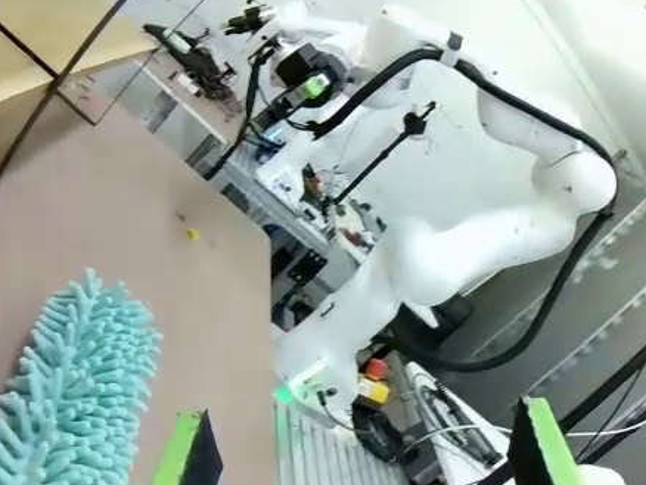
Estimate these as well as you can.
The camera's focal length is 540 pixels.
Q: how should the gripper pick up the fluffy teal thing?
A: close the fingers around its middle and squeeze gently, since the soft strands will squash down.
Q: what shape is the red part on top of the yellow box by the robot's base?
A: short and round, like a knob
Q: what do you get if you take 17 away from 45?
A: 28
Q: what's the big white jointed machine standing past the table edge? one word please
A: robot
Q: Tell me which of the duster seen at [62, 416] and pixel [555, 270] is more distant from the lens.
A: Pixel [555, 270]
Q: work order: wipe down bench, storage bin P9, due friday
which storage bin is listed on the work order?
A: the work order lists storage bin P9.
